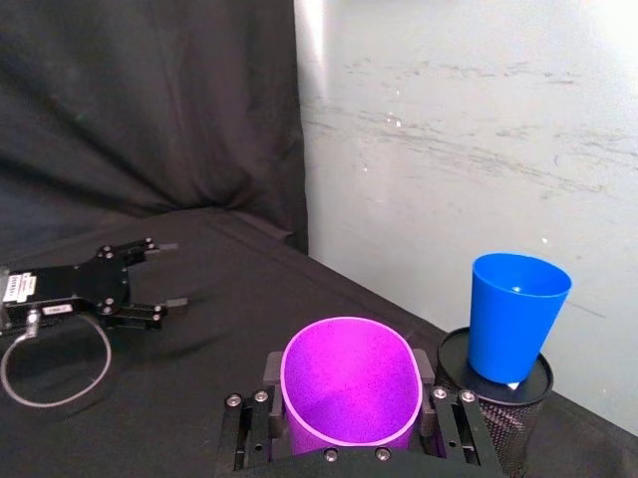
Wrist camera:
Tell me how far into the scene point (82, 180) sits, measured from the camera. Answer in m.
Approximately 0.708m
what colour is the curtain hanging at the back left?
the curtain is black.
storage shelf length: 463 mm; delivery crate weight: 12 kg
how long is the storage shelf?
463 mm
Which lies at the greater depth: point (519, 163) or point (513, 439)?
Point (519, 163)
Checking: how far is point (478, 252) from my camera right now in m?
Approximately 0.726m
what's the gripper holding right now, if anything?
it's holding a purple cup between its fingers.
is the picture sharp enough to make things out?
yes, fairly clear
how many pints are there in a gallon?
there are 8 pints in a gallon.
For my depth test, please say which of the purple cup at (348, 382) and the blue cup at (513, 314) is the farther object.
The blue cup
